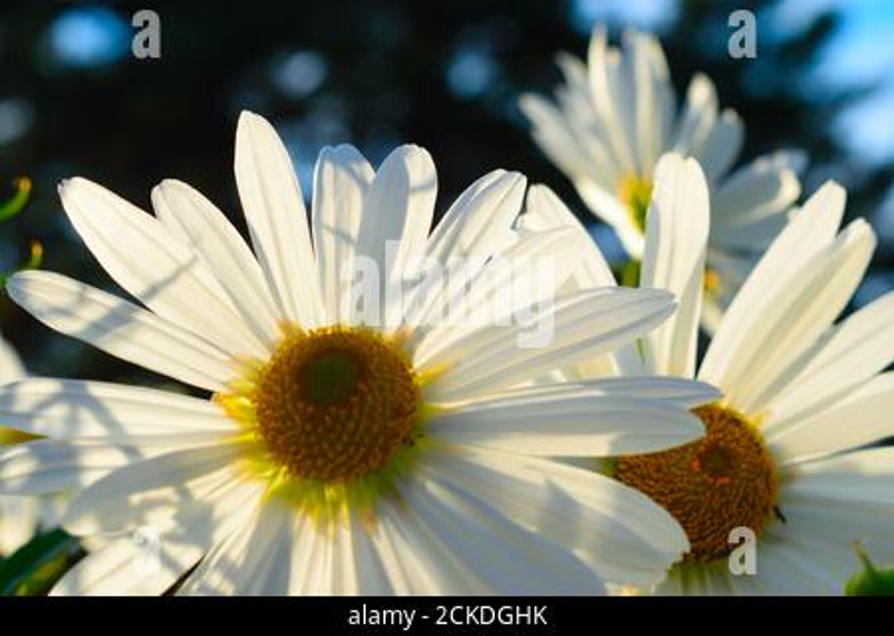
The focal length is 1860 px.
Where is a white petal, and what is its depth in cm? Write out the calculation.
Position in the image: (569, 424)
Opposite edges: (430, 424), (702, 428)
Size in pixels = √((702 − 430)² + (428 − 424)²) = 272 px
Physical size ≈ 3.3 cm
Depth = focal length × physical size ÷ size in pixels = 1860 × 3.3 ÷ 272 = 22.6 cm
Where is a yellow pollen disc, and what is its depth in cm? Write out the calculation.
Position in the image: (336, 404)
Opposite edges: (255, 424), (418, 382)
Size in pixels = √((418 − 255)² + (424 − 382)²) = 168 px
Physical size ≈ 2.3 cm
Depth = focal length × physical size ÷ size in pixels = 1860 × 2.3 ÷ 168 = 25.5 cm
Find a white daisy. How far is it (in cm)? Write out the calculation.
Position in the image: (648, 128)
Opposite edges: (561, 64), (767, 243)
Size in pixels = √((767 − 561)² + (243 − 64)²) = 273 px
Physical size ≈ 6.6 cm
Depth = focal length × physical size ÷ size in pixels = 1860 × 6.6 ÷ 273 = 45.0 cm
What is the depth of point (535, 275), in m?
0.23
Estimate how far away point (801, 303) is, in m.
0.26
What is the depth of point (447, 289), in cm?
24.4
